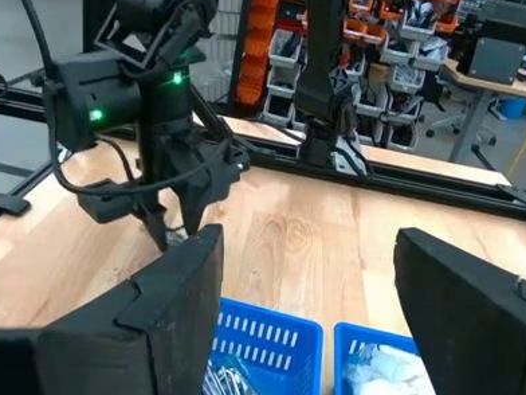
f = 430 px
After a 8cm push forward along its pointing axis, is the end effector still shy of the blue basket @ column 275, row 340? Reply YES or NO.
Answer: YES
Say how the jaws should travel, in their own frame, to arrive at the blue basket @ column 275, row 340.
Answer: left: 0.1cm; down: 20.4cm; forward: 18.8cm
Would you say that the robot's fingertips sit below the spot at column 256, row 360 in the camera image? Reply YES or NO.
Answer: NO
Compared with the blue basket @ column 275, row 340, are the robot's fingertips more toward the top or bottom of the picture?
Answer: top
